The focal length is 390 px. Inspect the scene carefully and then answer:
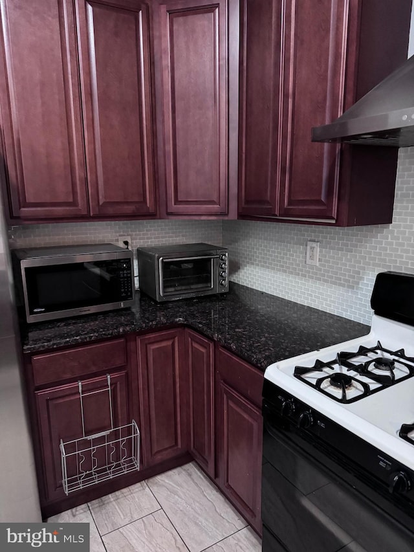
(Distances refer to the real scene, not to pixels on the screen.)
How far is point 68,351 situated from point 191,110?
50.8 inches

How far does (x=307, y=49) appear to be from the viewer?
1.50 m

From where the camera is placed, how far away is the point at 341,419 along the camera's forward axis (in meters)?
1.06

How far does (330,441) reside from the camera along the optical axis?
110 cm

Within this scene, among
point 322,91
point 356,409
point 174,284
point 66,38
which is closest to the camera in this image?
point 356,409

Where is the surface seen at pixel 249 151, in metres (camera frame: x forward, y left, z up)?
(1.86, -0.20, 0.59)

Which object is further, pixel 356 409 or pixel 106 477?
pixel 106 477

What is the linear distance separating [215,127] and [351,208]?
85 cm

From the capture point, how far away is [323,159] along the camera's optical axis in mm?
1491

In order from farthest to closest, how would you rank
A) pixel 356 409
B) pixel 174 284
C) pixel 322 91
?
pixel 174 284 → pixel 322 91 → pixel 356 409

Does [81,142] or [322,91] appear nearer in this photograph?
[322,91]

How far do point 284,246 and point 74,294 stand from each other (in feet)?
3.65

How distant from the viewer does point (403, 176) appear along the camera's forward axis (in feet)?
4.99

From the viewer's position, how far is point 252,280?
2.41 metres

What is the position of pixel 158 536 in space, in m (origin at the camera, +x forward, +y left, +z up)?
(1.72, 0.21, -1.14)

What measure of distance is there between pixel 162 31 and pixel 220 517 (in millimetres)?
2316

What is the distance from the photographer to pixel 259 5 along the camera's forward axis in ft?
5.56

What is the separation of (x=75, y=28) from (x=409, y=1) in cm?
136

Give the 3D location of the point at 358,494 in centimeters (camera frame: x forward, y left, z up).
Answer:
(104, -40, -58)

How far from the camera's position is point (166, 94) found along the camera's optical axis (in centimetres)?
195

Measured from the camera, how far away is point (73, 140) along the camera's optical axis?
1.81 metres

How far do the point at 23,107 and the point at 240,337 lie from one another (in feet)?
4.44
